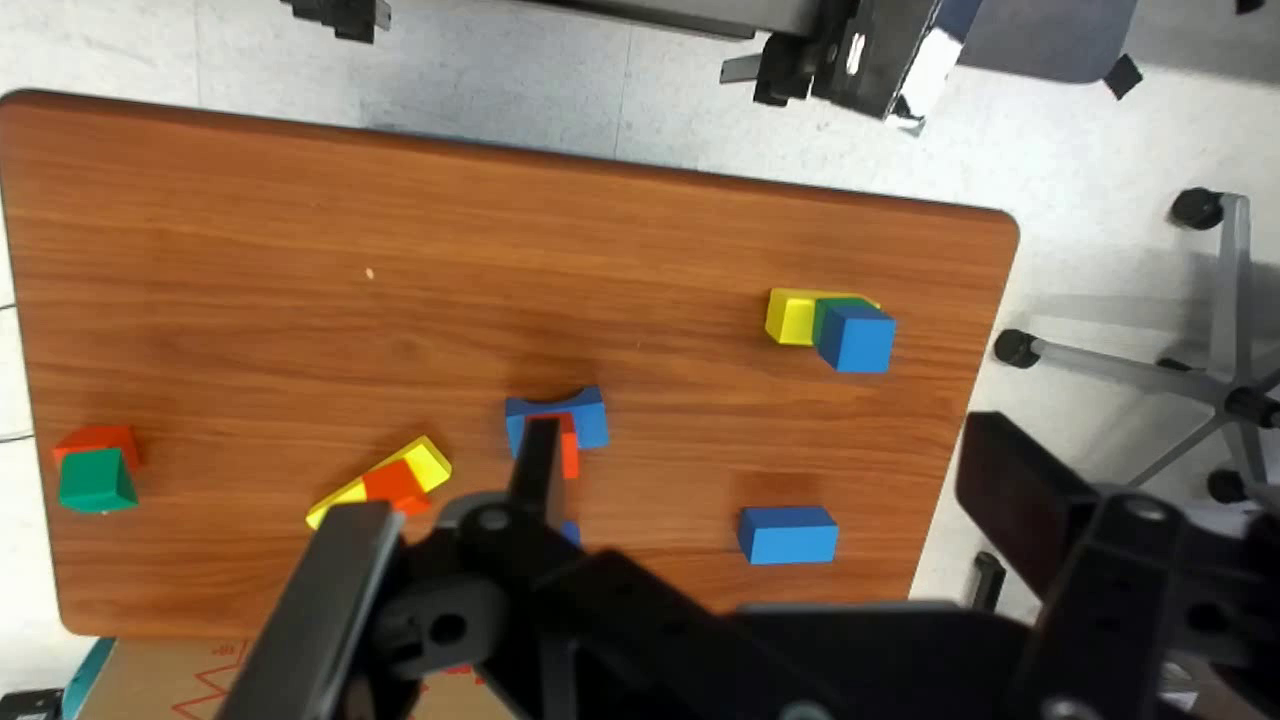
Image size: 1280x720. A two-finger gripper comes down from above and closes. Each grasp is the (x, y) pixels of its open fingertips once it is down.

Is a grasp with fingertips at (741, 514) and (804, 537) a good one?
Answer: No

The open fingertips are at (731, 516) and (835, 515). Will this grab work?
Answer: Yes

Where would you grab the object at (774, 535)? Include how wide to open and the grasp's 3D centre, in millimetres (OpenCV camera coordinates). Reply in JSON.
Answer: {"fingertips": [[724, 522], [840, 520]], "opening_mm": 86, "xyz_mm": [101, 114, 525]}

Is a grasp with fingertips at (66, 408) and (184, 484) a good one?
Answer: No

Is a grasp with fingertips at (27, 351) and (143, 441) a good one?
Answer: No

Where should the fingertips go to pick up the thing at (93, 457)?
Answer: [[47, 426], [162, 505]]

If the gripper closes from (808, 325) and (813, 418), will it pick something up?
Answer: No

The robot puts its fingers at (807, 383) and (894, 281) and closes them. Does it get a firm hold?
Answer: Yes

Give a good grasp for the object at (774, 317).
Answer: [[816, 387], [862, 264]]

